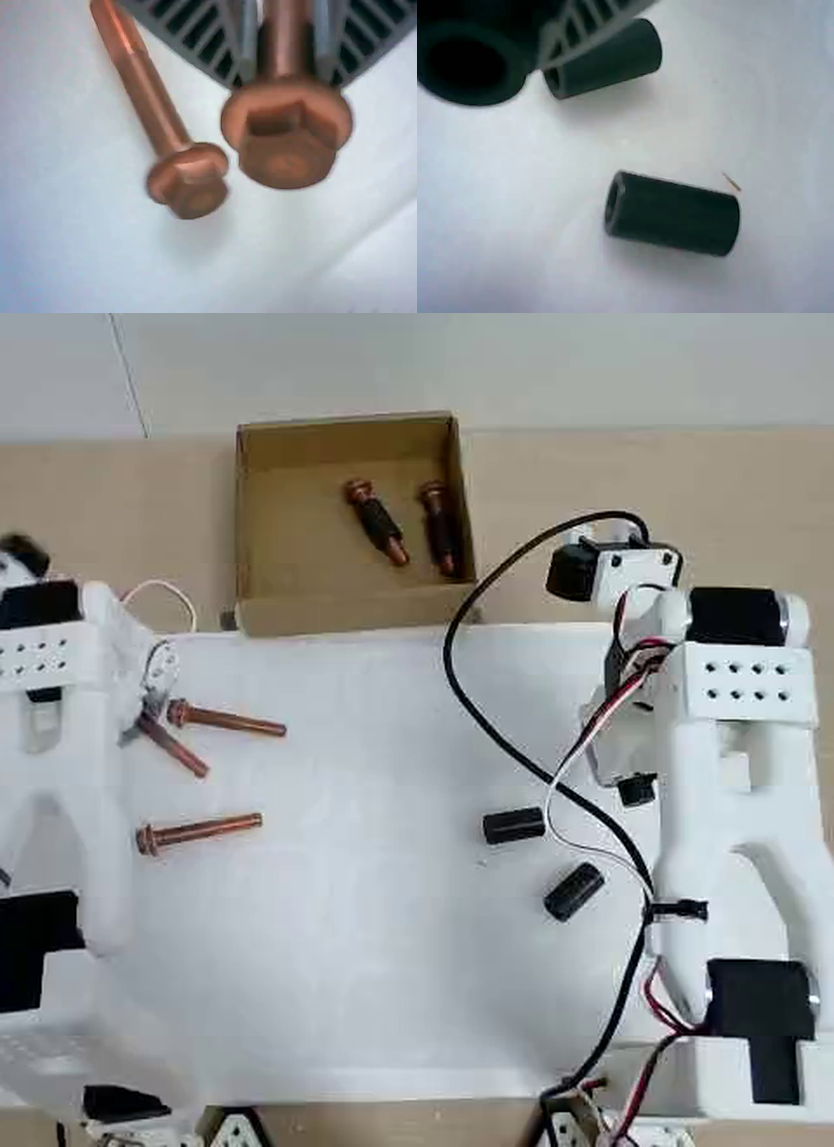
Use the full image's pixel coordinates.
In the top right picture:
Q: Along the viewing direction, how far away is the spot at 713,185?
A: Roughly 21.3 centimeters from the viewpoint.
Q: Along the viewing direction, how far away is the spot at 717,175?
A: Roughly 21.1 centimeters from the viewpoint.
